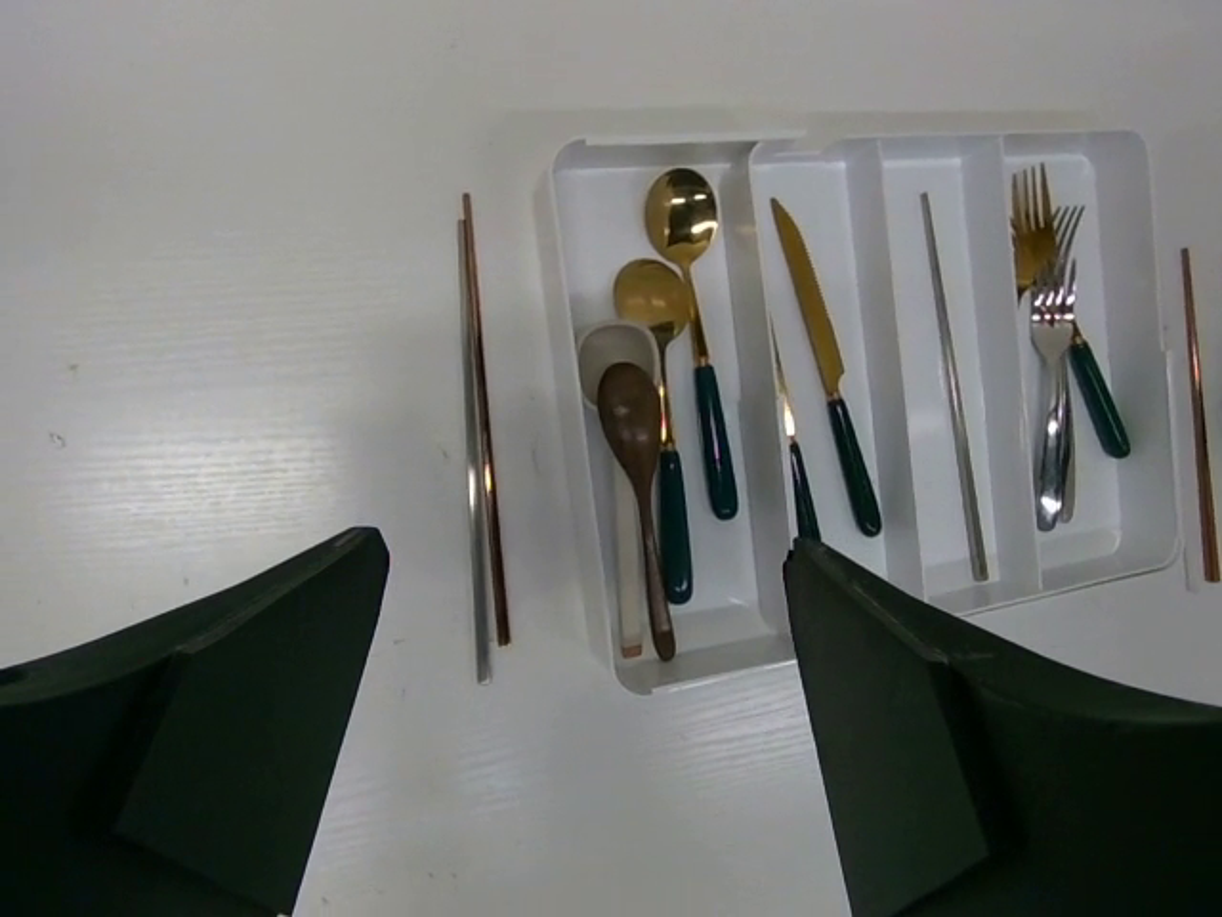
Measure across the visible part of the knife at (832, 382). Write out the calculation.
True size ≈ 18.7 cm
Edge pixels: (787, 213), (874, 536)
Apparent size = √((874 − 787)² + (536 − 213)²) = 335 px
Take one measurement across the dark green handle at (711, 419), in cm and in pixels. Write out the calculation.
True size ≈ 8.3 cm
Edge pixels: (704, 365), (725, 518)
Apparent size = √((725 − 704)² + (518 − 365)²) = 154 px
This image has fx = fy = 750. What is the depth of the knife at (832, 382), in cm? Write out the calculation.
Depth = focal length × true size / apparent size = 750 × 18.7 / 335 = 41.9 cm
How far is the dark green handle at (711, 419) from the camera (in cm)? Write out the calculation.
Depth = focal length × true size / apparent size = 750 × 8.3 / 154 = 40.4 cm
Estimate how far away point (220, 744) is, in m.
0.090
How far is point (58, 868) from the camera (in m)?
0.068
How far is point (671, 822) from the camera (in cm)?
41.6
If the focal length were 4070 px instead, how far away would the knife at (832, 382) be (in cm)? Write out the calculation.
Depth = focal length × true size / apparent size = 4070 × 18.7 / 335 = 227.2 cm
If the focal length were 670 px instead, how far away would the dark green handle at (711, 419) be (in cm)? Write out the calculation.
Depth = focal length × true size / apparent size = 670 × 8.3 / 154 = 36.1 cm
